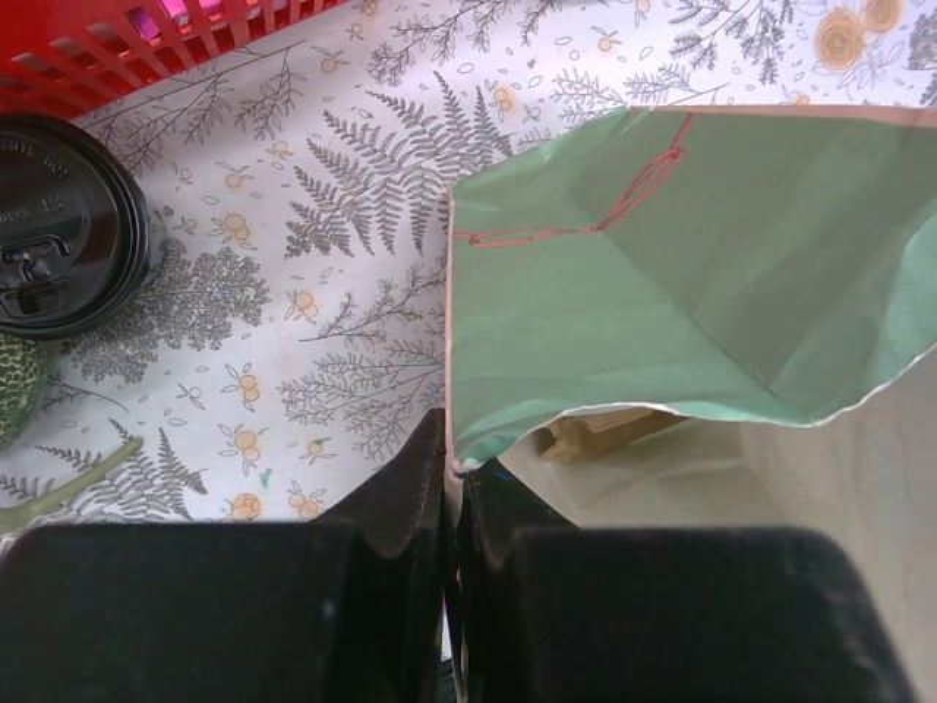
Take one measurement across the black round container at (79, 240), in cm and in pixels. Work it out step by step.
Actual span ~ 8.3 cm
Edges: (81, 132), (81, 333)
Span in the image = 333 - 132 = 201 px
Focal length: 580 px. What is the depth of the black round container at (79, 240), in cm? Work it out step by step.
Depth = focal length * actual span / span in the image = 580 * 8.3 / 201 = 24.0 cm
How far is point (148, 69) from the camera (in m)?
0.285
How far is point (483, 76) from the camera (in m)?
0.356
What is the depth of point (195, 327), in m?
0.342
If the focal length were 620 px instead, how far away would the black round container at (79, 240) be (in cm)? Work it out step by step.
Depth = focal length * actual span / span in the image = 620 * 8.3 / 201 = 25.6 cm
